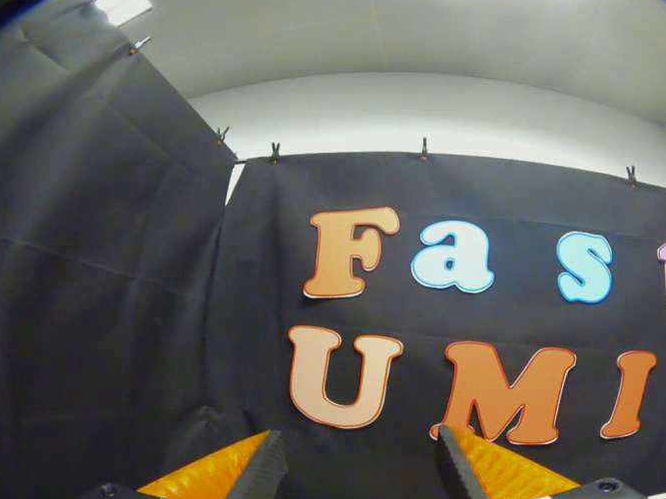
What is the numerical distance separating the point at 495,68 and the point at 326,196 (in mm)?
2073

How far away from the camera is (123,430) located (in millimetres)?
491

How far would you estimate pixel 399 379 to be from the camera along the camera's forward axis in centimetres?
69.6

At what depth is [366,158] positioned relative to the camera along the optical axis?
1.08 m

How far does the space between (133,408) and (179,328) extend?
0.926 ft

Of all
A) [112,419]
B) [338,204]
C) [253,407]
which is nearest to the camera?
[112,419]

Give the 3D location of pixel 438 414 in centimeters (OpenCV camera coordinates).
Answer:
(25.0, 44.0, 63.0)

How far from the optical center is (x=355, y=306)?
0.82 m

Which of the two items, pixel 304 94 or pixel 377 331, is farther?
pixel 304 94

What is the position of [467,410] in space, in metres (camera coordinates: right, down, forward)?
(0.315, 0.422, 0.608)

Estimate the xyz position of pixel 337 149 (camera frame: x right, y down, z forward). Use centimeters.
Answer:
(1.6, -46.6, 124.4)

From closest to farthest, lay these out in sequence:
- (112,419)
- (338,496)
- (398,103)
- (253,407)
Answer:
(112,419)
(338,496)
(253,407)
(398,103)

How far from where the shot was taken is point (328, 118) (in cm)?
193.2

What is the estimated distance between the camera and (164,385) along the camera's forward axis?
0.66m

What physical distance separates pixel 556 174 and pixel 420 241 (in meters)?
0.56

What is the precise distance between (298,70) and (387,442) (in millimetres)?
2896

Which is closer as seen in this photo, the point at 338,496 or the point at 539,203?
the point at 338,496

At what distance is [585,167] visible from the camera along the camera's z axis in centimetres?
90.4

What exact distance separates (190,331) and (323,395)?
1.357 feet

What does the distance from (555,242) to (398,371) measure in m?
0.59

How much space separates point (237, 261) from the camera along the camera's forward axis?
970mm

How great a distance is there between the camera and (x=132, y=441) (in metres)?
0.50
